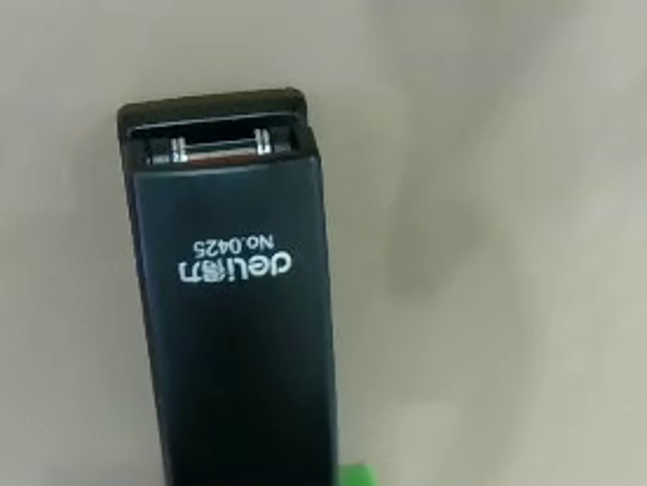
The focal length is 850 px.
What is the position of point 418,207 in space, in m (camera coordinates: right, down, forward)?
(0.019, -0.007, 0.164)

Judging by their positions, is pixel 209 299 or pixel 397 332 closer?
pixel 209 299

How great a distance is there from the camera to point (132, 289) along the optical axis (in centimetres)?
15.9

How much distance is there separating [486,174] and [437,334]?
0.117 feet

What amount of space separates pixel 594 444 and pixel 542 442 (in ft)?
0.050

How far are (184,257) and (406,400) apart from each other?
82mm

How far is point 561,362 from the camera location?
18.8cm

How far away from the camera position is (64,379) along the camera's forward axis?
16.5 cm

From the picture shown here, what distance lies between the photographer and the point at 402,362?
0.179 meters

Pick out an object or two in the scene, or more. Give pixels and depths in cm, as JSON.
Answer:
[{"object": "stapler", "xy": [230, 442], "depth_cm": 12.5}]

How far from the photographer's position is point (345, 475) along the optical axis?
14.8 cm

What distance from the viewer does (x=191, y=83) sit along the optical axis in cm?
14.5

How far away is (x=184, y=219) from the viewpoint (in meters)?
0.117

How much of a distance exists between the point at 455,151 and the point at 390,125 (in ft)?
0.047

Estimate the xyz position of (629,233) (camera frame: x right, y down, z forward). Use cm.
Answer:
(6.6, -0.3, 17.7)

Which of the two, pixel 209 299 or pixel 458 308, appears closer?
pixel 209 299

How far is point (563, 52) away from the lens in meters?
0.157

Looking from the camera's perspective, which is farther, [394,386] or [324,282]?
[394,386]
